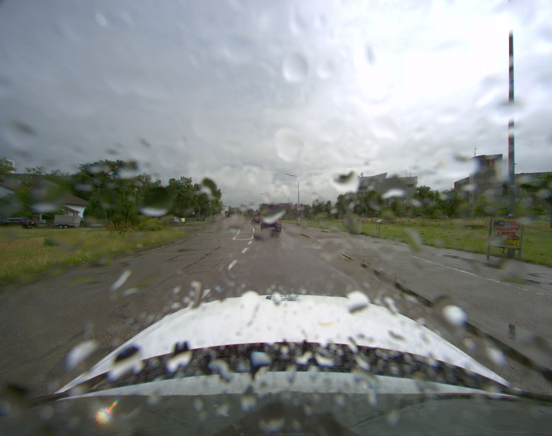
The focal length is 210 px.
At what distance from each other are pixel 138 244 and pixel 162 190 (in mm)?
34142

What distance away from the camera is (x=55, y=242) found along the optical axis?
9348mm

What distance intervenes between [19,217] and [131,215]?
109 ft

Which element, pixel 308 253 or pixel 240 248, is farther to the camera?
pixel 240 248

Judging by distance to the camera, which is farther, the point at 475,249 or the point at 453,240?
the point at 453,240

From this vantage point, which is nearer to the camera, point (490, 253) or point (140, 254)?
point (490, 253)

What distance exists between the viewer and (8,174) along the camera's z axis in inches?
2221

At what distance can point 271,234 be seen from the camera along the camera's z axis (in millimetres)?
16830

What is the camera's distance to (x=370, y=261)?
6061 millimetres

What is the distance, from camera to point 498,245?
6.54m

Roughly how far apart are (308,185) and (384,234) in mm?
23323

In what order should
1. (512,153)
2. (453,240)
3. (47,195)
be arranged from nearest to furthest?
(512,153), (453,240), (47,195)

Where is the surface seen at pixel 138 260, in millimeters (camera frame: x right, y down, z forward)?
(-5407, 1663, 7878)

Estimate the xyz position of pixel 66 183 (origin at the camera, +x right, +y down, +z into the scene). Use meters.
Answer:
(-67.37, -10.48, 65.21)

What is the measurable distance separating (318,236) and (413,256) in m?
7.74

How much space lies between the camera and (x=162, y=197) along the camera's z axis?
40.3m

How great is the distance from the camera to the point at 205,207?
164 ft

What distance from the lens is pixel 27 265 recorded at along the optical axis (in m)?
5.93

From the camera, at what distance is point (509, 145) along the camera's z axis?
6.37 m

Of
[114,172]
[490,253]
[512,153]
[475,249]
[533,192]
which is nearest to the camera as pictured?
[512,153]

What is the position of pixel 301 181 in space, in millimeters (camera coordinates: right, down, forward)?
(3701, -6028, 35688)

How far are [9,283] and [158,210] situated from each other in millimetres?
38046

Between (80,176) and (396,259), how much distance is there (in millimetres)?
81105
